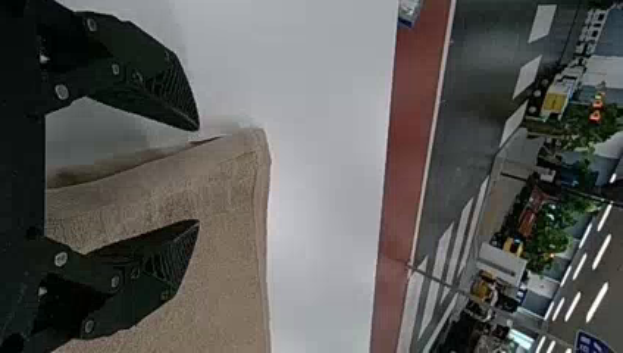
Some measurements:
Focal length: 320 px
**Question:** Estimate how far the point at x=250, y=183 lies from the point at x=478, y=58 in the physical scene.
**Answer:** Around 3821 mm

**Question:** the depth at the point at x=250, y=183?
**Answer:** Around 279 mm

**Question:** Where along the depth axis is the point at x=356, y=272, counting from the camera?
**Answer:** Around 514 mm

